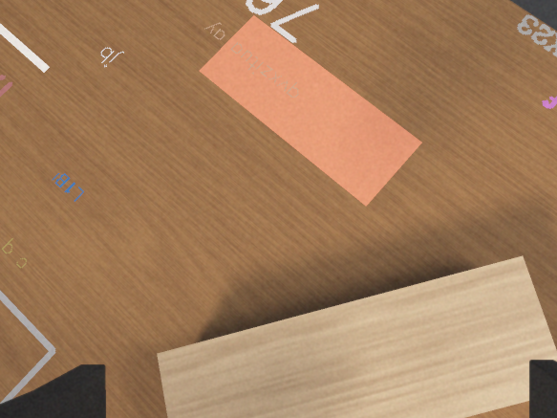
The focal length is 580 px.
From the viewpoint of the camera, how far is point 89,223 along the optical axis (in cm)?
29.0

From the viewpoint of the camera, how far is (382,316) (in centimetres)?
21.8

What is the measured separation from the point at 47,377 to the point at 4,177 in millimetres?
103

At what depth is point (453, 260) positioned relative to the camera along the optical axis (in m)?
0.258

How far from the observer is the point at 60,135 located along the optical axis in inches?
12.05

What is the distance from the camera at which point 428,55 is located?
0.288 m

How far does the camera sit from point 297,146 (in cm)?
28.5

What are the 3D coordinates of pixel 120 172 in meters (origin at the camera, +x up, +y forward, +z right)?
(0.018, 0.295, -0.078)

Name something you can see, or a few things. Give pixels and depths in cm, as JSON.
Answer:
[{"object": "block", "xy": [365, 364], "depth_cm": 21.5}]

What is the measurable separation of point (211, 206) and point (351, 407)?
11.9 cm

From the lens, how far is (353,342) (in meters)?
0.217

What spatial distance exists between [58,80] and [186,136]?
7.9cm

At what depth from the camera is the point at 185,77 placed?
1.000 feet

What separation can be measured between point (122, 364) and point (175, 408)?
5.8cm

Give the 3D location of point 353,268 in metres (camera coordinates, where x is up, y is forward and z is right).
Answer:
(-0.027, 0.265, 0.034)
